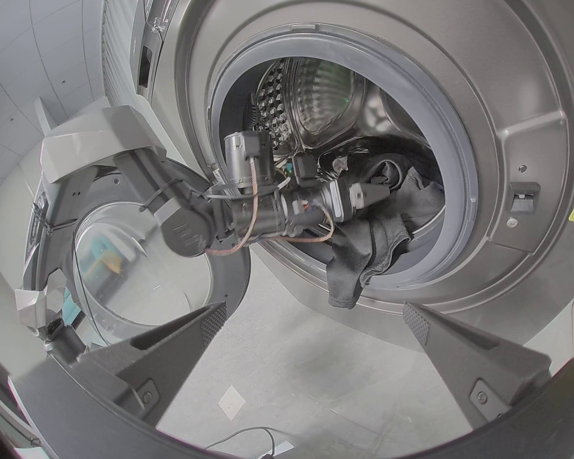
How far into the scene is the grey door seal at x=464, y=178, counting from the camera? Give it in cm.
Approx. 8.5 centimeters.
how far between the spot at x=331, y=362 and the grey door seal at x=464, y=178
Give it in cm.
Approx. 55.6 centimeters.
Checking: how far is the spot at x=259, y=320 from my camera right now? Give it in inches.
Approx. 27.9 inches.
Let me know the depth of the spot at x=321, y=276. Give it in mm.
Approx. 352 millimeters.
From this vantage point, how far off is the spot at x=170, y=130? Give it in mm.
Approx. 317 millimeters.
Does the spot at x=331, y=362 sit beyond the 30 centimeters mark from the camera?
Yes.
